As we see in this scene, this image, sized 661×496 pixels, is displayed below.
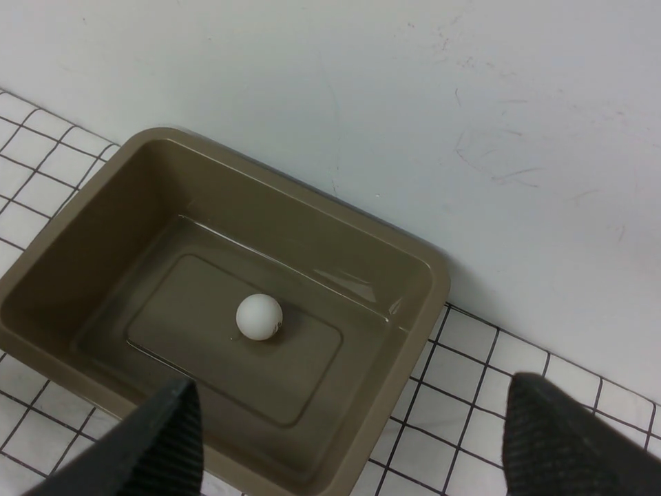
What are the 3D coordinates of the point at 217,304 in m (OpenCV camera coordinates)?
(-0.106, 0.053, 0.584)

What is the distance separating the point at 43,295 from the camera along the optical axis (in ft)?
1.675

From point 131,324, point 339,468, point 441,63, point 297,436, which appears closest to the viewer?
point 441,63

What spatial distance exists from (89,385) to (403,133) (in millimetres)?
286

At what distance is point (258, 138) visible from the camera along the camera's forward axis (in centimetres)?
53.0

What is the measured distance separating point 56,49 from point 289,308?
1.043 feet

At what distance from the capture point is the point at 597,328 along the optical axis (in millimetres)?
507

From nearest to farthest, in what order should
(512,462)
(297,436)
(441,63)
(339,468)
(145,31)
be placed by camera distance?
1. (512,462)
2. (441,63)
3. (339,468)
4. (145,31)
5. (297,436)

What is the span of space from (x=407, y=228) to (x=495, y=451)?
20.3cm

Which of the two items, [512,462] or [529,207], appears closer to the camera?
[512,462]

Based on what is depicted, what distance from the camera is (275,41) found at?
42.5 cm

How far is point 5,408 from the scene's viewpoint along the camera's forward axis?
0.528 meters

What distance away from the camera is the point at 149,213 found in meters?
0.600

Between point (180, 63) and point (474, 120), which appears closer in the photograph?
point (474, 120)

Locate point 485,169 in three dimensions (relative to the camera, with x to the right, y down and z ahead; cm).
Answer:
(10.5, -5.3, 42.5)

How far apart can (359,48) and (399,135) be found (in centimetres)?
7.2

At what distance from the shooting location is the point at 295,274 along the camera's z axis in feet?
1.983

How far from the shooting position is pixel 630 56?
0.311m

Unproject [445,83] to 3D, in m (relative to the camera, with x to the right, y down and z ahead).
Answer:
(0.070, -0.100, 0.382)

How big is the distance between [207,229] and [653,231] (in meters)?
0.400

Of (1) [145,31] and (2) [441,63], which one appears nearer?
(2) [441,63]

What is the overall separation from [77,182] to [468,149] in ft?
1.389

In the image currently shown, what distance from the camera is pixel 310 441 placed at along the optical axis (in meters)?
0.524
